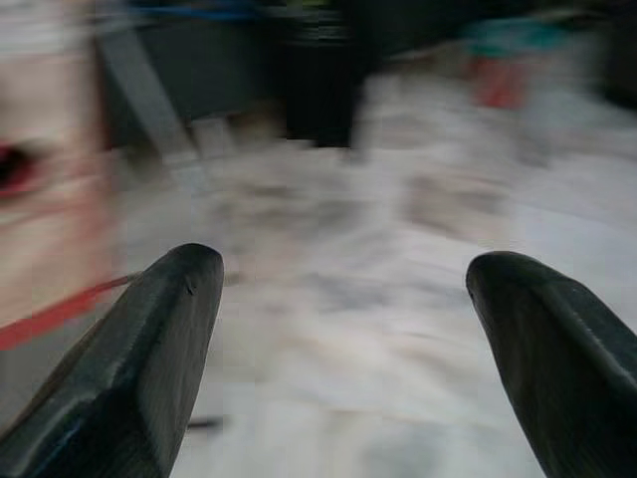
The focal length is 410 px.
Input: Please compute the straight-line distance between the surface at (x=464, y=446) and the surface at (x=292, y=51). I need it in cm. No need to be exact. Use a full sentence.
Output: The actual distance between the surface at (x=464, y=446) and the surface at (x=292, y=51) is close to 95 centimeters.
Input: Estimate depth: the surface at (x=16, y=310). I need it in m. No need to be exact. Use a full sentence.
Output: The surface at (x=16, y=310) lies at roughly 0.23 meters from the camera.
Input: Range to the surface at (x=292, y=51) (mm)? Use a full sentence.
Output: The surface at (x=292, y=51) is at a depth of 960 millimeters.
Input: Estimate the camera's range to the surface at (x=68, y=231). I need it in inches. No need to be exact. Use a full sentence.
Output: Measured from the camera, the surface at (x=68, y=231) is 11 inches away.
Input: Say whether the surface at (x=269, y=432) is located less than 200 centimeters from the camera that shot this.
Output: Yes
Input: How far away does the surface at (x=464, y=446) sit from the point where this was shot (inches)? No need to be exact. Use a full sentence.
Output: The camera sees the surface at (x=464, y=446) at a depth of 32 inches.
